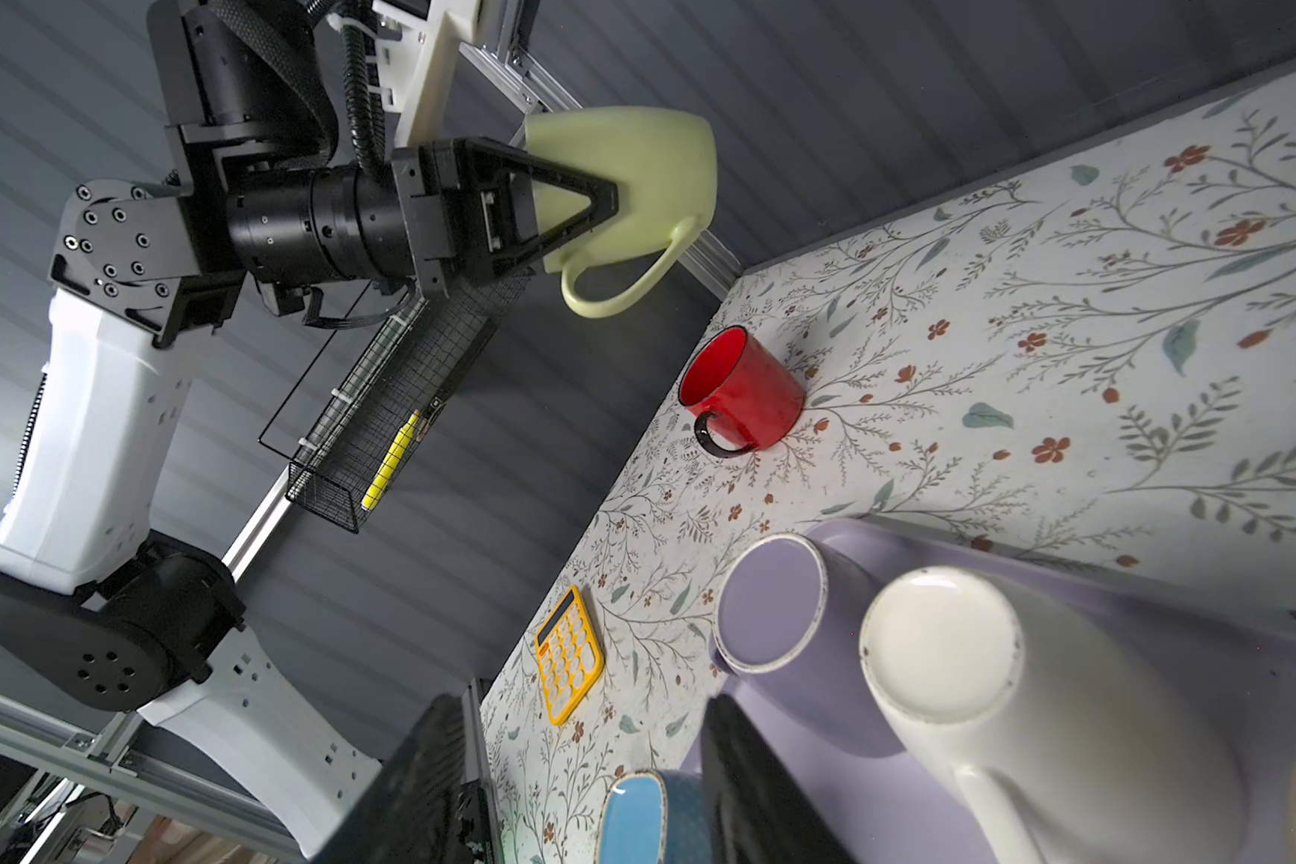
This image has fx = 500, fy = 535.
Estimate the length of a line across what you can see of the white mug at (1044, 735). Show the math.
True size: about 7.5 cm
Edge pixels: (959, 799), (1143, 662)
Apparent size = sqrt((1143 - 959)^2 + (799 - 662)^2) = 229 px
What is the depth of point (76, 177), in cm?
60.3
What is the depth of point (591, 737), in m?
0.467
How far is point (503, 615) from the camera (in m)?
0.792
